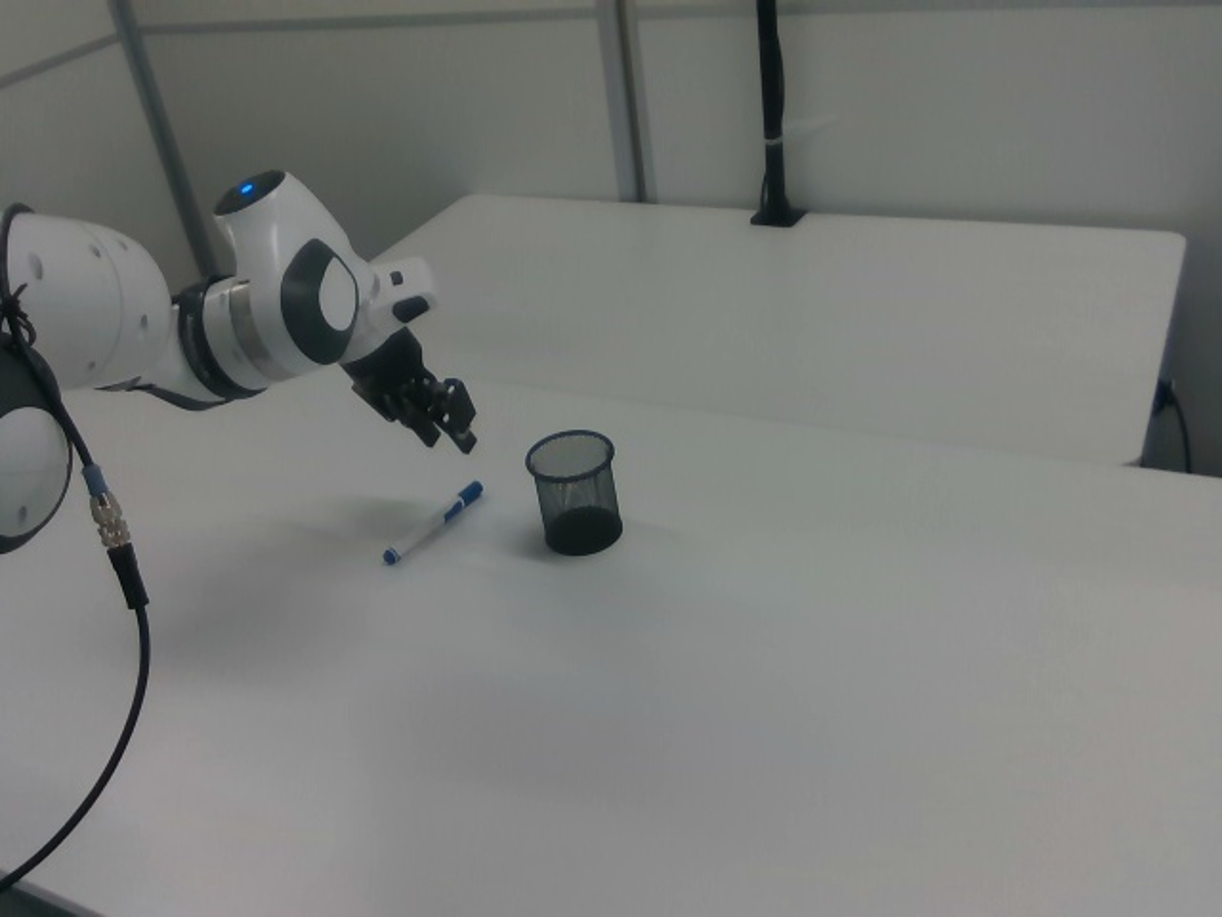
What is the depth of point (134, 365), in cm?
75.8
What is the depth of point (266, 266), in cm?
95.2
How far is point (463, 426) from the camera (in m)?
1.168
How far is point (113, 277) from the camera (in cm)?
71.9
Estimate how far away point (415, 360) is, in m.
1.130
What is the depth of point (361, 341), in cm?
107.3
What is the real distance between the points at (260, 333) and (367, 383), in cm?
18.6
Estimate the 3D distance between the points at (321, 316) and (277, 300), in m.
0.037
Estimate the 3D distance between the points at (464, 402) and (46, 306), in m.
0.521
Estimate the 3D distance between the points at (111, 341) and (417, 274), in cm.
39.8
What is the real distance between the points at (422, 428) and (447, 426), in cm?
6.8
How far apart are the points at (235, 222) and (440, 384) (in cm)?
25.7
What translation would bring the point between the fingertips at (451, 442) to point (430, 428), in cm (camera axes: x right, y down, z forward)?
-2.4, -1.5, 0.8
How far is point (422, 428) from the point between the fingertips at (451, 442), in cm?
3.4
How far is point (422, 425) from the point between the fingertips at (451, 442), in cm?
3.5
